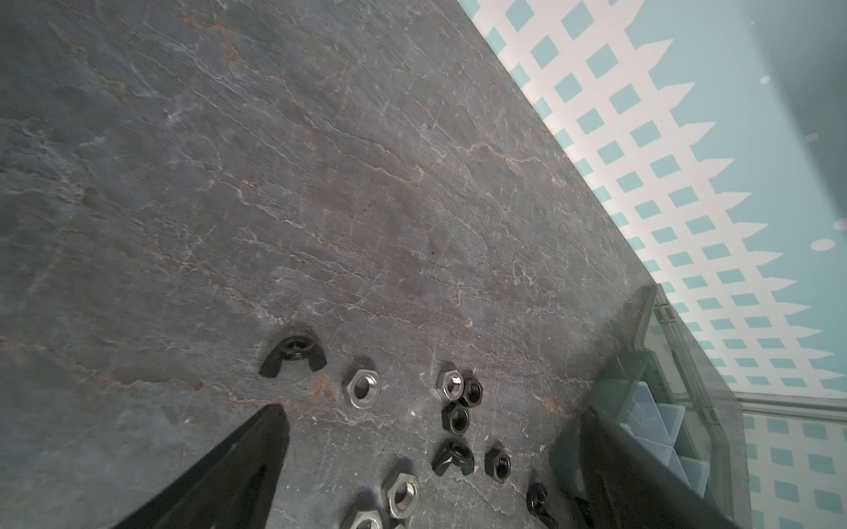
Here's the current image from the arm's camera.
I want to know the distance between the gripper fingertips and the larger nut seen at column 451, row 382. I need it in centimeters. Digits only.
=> 16.6
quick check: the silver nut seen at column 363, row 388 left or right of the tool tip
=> left
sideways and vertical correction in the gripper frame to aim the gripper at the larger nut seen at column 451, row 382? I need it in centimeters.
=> right: 2.0, down: 11.5
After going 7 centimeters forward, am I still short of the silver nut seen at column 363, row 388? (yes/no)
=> yes
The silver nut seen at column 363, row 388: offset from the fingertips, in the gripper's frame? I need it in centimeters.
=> left: 4.6, down: 8.7, forward: 8.8
